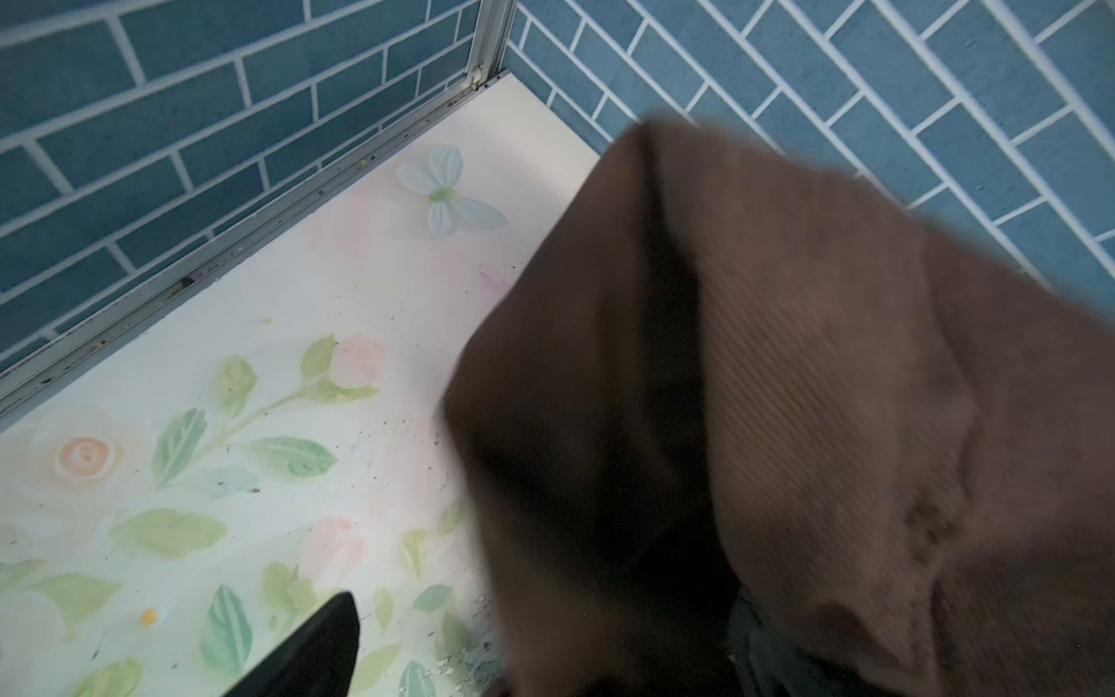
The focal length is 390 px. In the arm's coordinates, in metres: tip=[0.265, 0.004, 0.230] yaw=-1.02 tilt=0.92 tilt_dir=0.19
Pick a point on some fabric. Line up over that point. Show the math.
Fabric: pixel (888, 364)
Where the gripper would land: (409, 564)
Error right in the picture ≈ 0.038 m
Error up in the picture ≈ 0.039 m
Picture right, in the arm's axes = (cos(yaw), sin(yaw)) = (cos(-1.02), sin(-1.02)) = (0.523, -0.852)
Picture up, in the arm's axes = (-sin(yaw), cos(yaw)) = (0.852, 0.523)
Move = error right * picture right + error up * picture up = 0.038 * (0.523, -0.852) + 0.039 * (0.852, 0.523) = (0.053, -0.012) m
New position = tip + move = (0.265, 0.004) + (0.053, -0.012) = (0.318, -0.008) m
Length of the move = sqrt(0.053^2 + (-0.012)^2) = 0.054 m
Already lined up (within 0.02 m)? 0.054 >= 0.02, so no
